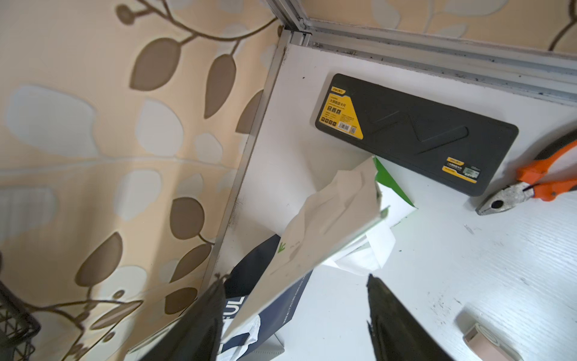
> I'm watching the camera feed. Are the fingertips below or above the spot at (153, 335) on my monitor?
above
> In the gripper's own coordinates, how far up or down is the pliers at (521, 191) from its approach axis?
1.3 in down
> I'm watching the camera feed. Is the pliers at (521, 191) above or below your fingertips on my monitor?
above
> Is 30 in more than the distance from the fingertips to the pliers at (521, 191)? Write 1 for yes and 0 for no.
1
